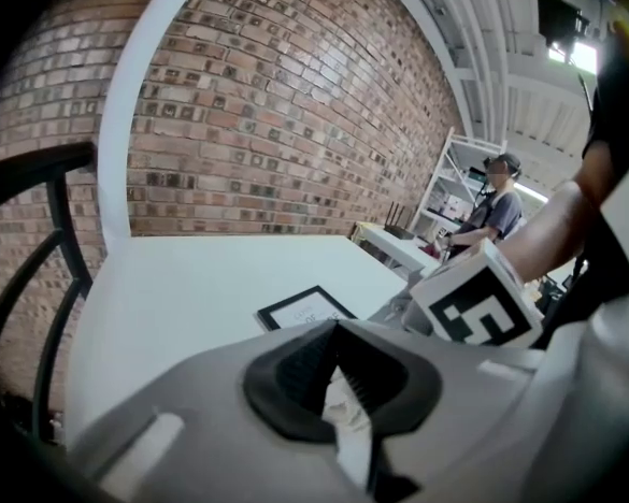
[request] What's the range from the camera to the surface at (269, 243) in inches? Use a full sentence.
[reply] The camera is separated from the surface at (269, 243) by 19.1in.
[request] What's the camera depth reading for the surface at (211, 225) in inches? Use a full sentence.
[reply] From the lens, the surface at (211, 225) is about 24.5in away.
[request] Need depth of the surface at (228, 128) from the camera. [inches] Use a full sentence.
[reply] The image puts the surface at (228, 128) at a depth of 18.1in.
